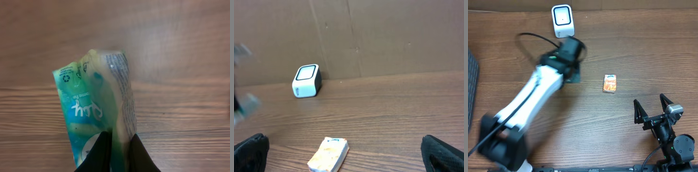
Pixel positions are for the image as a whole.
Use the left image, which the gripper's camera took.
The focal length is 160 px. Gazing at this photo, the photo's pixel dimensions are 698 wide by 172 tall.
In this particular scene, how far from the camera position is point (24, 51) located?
8.73 inches

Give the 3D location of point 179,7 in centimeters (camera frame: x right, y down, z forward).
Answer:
(8.5, -10.4, 20.1)

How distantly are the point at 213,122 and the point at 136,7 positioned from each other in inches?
7.46

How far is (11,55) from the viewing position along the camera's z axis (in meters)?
0.22

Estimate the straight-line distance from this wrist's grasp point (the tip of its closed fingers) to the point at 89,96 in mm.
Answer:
34

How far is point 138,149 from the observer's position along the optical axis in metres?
0.07

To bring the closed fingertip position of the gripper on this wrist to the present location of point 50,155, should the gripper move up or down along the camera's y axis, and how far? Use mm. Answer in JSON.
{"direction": "down", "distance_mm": 70}

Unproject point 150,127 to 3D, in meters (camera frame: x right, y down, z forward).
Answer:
(0.051, 0.059, 0.218)

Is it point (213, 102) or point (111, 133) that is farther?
point (213, 102)

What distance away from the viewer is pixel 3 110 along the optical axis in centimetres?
23.2

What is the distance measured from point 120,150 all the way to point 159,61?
0.516ft

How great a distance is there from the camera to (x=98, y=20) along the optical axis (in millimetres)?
210

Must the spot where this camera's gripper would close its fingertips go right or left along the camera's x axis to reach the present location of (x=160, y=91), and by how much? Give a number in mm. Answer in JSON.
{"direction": "right", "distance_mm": 60}

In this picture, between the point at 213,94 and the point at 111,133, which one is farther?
the point at 213,94

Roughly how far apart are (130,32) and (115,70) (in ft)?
0.46

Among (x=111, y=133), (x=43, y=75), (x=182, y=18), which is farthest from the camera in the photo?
(x=43, y=75)

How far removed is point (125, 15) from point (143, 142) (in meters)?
0.18

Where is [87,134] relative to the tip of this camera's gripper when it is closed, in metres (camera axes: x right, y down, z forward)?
(-0.021, -0.001, 0.012)

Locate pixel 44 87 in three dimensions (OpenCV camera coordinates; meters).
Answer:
(-0.100, 0.002, 0.224)

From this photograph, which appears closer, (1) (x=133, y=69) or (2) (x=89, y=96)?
(2) (x=89, y=96)

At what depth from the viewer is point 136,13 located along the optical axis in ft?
0.68

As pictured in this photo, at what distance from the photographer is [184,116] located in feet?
0.70

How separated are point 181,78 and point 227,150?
0.12 metres

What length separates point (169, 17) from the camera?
0.20 meters

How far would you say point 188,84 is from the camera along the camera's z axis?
0.684ft

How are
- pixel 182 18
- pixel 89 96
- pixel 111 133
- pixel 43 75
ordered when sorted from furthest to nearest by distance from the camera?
1. pixel 43 75
2. pixel 182 18
3. pixel 89 96
4. pixel 111 133

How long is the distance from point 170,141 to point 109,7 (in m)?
0.20
